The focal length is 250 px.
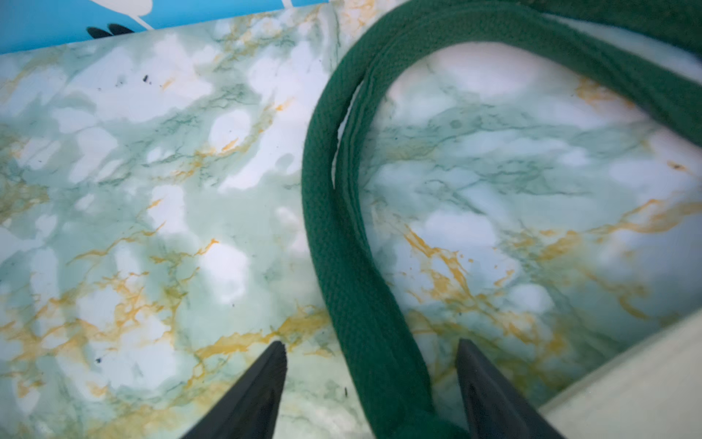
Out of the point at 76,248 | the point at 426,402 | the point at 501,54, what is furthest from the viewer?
the point at 76,248

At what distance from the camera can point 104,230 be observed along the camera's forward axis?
0.493ft

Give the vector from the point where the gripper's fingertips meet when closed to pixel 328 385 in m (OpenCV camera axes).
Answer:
(-0.017, 0.021, 0.016)

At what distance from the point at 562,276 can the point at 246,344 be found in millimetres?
144

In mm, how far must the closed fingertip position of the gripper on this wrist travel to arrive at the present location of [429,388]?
28

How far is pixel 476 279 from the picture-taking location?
0.10 m

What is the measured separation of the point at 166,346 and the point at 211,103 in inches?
5.10

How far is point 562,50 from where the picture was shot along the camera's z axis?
0.343 feet

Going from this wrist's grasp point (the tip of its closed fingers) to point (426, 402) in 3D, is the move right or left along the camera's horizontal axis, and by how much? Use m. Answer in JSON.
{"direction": "right", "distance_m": 0.023}

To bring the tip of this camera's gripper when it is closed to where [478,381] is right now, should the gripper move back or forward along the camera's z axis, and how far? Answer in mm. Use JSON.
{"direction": "back", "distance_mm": 21}

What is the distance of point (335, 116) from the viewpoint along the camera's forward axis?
0.11 m

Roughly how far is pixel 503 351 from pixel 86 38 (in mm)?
320

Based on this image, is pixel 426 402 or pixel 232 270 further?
pixel 232 270

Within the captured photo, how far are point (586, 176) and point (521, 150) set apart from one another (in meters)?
0.03

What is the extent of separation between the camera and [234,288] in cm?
12.7

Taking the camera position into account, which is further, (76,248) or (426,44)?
(76,248)

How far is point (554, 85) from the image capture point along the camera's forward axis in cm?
10.8

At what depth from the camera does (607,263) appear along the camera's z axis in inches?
3.75

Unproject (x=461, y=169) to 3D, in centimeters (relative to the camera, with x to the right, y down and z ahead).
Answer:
(4.4, -1.9, 11.1)

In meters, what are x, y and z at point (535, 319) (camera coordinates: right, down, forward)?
(0.068, 0.039, 0.098)

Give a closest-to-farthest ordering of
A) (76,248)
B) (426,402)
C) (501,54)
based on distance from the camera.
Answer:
(426,402), (501,54), (76,248)

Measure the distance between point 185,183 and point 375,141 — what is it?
0.372 ft

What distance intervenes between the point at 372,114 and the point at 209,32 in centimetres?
12.5

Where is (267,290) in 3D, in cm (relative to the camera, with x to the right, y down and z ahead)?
(-4.8, 3.5, 12.3)

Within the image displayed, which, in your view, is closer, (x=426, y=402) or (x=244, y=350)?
(x=426, y=402)

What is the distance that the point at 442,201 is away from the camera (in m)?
0.11

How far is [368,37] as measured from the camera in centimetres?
11.2
